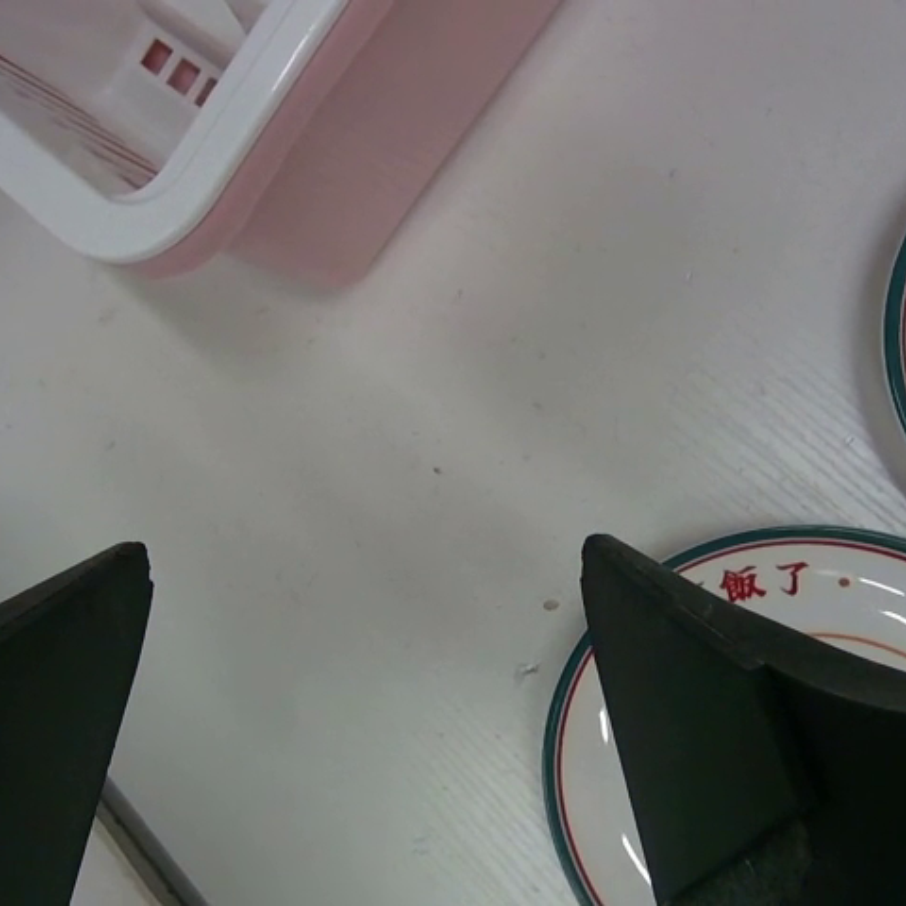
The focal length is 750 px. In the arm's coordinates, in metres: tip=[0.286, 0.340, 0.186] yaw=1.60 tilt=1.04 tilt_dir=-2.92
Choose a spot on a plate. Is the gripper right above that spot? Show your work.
Plate: at (888, 599)
Going straight down, the gripper lands at: (504, 554)
Error right in the picture ~ 0.130 m
Error up in the picture ~ -0.017 m
Picture right, in the arm's axes = (cos(yaw), sin(yaw)) = (cos(1.60), sin(1.60)) = (-0.029, 1.000)
Picture up, in the arm's axes = (-sin(yaw), cos(yaw)) = (-1.000, -0.029)
Move = error right * picture right + error up * picture up = 0.130 * (-0.029, 1.000) + (-0.017) * (-1.000, -0.029) = (0.013, 0.130) m
Goal = tip + move = (0.286, 0.340) + (0.013, 0.130) = (0.299, 0.470) m
Distance to move = sqrt(0.013**2 + 0.130**2) = 0.131 m
Lined up (within 0.02 m)? 0.131 >= 0.02, so no
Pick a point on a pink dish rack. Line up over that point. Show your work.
Pink dish rack: at (142, 131)
Going straight down, the gripper lands at: (504, 554)
Error right in the picture ~ -0.162 m
Error up in the picture ~ 0.201 m
Picture right, in the arm's axes = (cos(yaw), sin(yaw)) = (cos(1.60), sin(1.60)) = (-0.029, 1.000)
Picture up, in the arm's axes = (-sin(yaw), cos(yaw)) = (-1.000, -0.029)
Move = error right * picture right + error up * picture up = -0.162 * (-0.029, 1.000) + 0.201 * (-1.000, -0.029) = (-0.196, -0.168) m
Goal = tip + move = (0.286, 0.340) + (-0.196, -0.168) = (0.090, 0.172) m
Distance to move = sqrt((-0.196)**2 + (-0.168)**2) = 0.258 m
Lined up already (within 0.02 m)? 0.258 >= 0.02, so no
